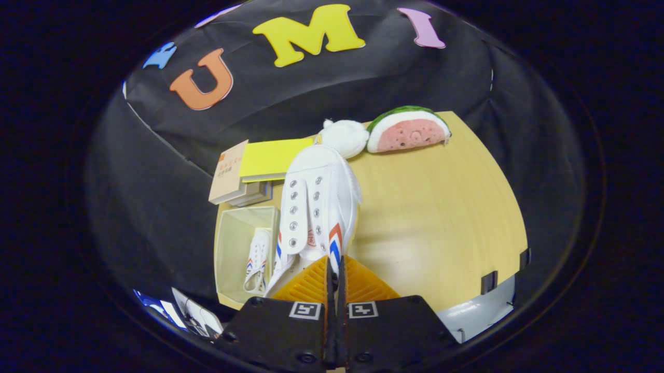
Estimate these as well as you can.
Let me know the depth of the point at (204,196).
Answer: 77.4 centimeters
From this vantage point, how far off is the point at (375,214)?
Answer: 44.3 centimeters
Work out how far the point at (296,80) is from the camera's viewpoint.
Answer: 47.1 centimeters
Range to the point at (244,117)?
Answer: 57.2 centimeters
